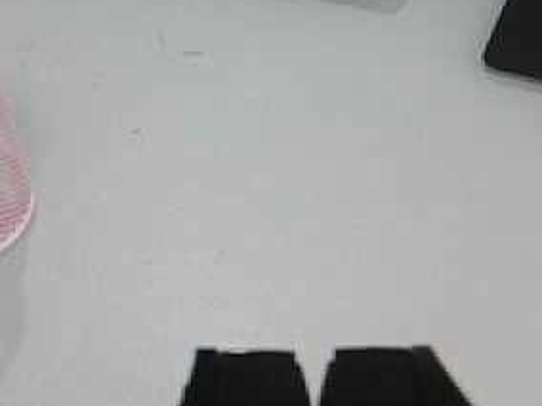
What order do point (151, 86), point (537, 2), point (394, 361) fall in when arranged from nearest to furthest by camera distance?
1. point (394, 361)
2. point (151, 86)
3. point (537, 2)

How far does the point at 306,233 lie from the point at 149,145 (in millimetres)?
97

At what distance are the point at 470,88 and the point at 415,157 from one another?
6.4cm

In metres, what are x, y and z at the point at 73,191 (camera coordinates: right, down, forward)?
(-0.094, -0.006, 0.453)

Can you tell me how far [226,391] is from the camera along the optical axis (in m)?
0.103

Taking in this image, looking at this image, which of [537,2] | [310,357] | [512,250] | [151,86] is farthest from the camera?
[537,2]

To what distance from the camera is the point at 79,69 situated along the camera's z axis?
51.5cm

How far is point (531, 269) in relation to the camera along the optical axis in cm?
41.6

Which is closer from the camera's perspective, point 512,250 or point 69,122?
point 512,250

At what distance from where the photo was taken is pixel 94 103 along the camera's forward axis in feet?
1.629

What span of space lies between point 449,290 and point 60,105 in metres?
0.226

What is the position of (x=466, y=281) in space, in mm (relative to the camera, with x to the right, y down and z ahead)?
(86, 34, 412)

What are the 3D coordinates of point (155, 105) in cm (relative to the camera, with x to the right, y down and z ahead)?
(-6.1, -5.1, 49.5)

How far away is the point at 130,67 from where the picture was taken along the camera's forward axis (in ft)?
1.692

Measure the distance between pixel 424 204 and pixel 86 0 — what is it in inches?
9.76

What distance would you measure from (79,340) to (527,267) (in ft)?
0.645

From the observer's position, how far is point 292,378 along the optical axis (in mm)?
107

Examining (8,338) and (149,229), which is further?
(149,229)

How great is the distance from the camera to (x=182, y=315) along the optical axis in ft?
1.320

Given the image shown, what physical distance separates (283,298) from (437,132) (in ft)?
0.432

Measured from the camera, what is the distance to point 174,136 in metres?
0.479

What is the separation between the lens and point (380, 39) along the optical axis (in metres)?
0.530

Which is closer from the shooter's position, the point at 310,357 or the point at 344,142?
the point at 310,357
